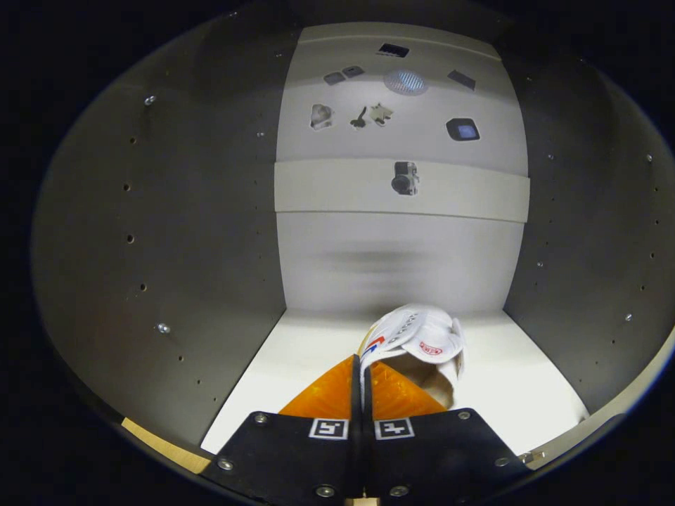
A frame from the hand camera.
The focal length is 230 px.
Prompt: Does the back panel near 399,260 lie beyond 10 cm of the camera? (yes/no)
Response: yes

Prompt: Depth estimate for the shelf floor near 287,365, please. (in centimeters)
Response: approximately 21.5 cm

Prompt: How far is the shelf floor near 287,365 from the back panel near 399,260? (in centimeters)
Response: approximately 20.0 cm

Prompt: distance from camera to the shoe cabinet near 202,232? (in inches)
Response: approximately 6.1 in

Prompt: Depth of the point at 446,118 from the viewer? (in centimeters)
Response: approximately 22.6 cm

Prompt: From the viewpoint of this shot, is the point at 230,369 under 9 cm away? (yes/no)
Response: no

